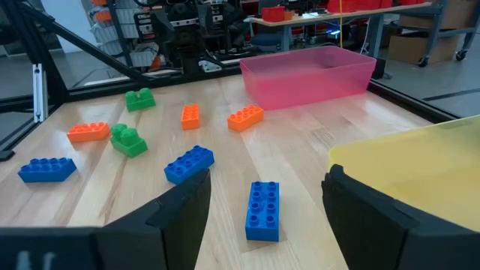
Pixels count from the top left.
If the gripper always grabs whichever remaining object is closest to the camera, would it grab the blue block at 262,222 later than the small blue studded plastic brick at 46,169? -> no
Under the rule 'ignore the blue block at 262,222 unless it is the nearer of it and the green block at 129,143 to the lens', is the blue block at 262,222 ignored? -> no
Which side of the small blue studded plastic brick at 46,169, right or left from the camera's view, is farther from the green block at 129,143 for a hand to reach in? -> left
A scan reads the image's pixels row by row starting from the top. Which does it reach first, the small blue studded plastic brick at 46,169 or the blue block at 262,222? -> the small blue studded plastic brick
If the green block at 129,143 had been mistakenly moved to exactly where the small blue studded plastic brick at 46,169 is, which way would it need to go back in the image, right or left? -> right
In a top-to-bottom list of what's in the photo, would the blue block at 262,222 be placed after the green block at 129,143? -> yes
